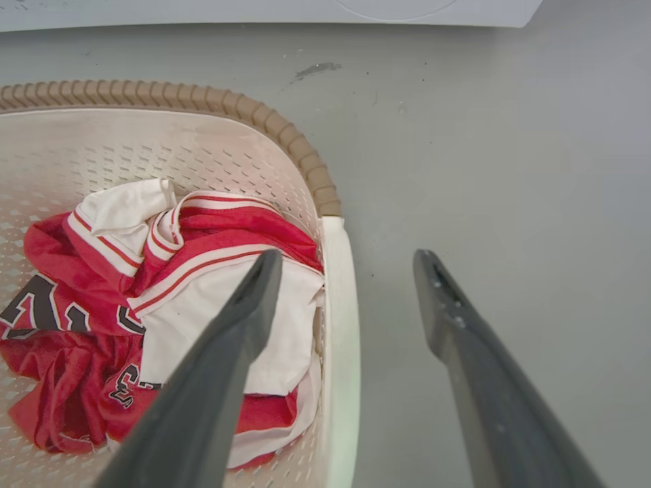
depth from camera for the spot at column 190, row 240 27.4 cm.
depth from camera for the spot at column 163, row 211 28.4 cm.
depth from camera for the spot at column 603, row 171 28.2 cm.
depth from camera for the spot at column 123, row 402 26.7 cm.
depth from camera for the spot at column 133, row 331 28.1 cm.
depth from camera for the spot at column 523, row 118 29.5 cm.
